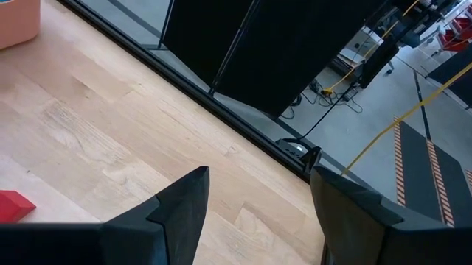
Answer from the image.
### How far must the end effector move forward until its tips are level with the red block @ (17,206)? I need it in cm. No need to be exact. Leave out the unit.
10

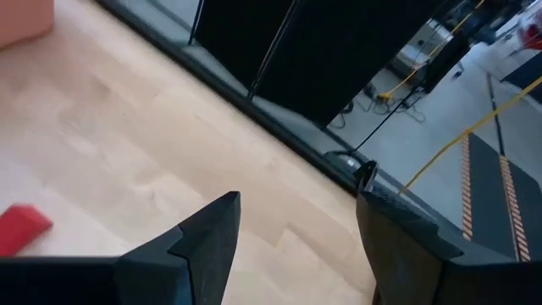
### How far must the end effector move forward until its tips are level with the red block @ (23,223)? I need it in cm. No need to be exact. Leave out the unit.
11

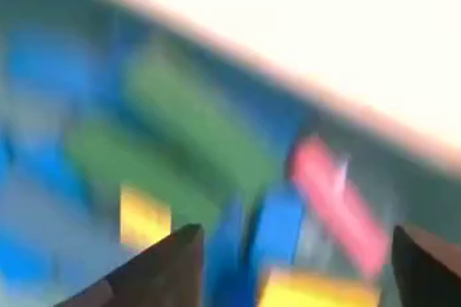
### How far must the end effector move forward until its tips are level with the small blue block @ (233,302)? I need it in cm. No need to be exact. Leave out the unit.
10

